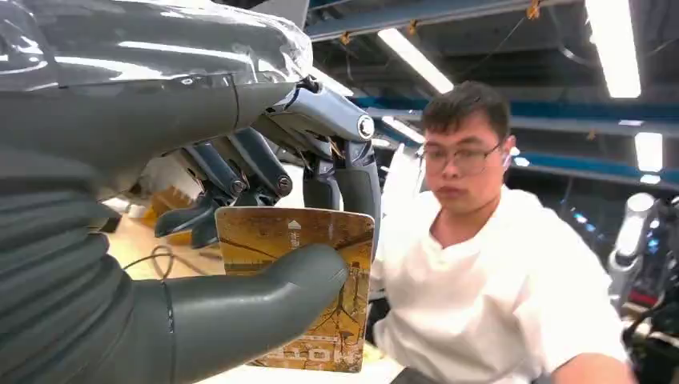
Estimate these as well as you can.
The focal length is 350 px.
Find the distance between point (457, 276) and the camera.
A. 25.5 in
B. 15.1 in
A.
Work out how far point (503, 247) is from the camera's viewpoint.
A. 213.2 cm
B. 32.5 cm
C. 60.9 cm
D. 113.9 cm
C.
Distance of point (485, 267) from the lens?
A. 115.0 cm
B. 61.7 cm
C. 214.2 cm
B.
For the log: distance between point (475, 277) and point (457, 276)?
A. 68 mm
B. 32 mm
B.
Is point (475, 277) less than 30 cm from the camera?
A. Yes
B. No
B.
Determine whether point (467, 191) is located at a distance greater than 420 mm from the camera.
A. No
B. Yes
B.
